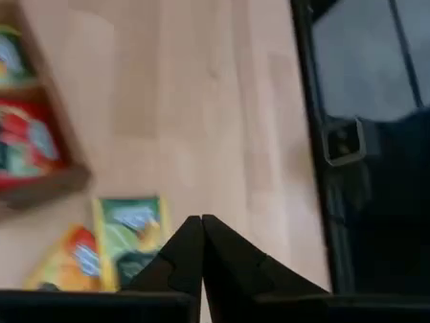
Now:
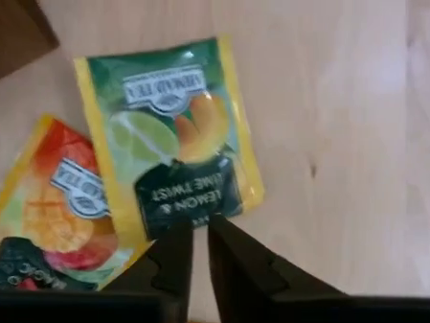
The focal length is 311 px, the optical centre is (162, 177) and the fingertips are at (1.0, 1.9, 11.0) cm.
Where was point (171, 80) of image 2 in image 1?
[137, 213]
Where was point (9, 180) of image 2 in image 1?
[49, 252]
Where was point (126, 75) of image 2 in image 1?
[118, 207]
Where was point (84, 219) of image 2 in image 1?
[85, 276]
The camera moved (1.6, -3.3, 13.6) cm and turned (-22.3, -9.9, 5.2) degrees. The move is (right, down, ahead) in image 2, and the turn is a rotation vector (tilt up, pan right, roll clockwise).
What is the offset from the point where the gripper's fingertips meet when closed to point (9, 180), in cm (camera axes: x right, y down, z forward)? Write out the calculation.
Match in image 1: (49, 252)
Lens distortion: small
Corrected for the turn = (49, 252) rotated by (22.3, 9.9, -5.2) degrees = (110, 135)
Parallax in x = 110 − 9 = 101 px
Pixels from centre = 110 − 162 = -52 px
Depth = (focal length × move right − pixels from centre × move ahead) / parallax = (311 × 1.6 − (-52) × 13.6) / 101 = (497.6 − (-707.2)) / 101 = 1204.8 / 101 = 11.9 cm
Right of the camera = (x − centre x) × depth / focal length = (9 − 162) × 11.9 / 311 = -5.9 cm
Down from the camera = (y − centre y) × depth / focal length = (180 − 177) × 11.9 / 311 = 0.1 cm
From the fingertips = (right, down, depth) − fingertips = (-5.9, 0.1, 11.9) − (1.0, 1.9, 11.0) = (-6.9, -1.8, 0.9) cm
Between the fingers? no
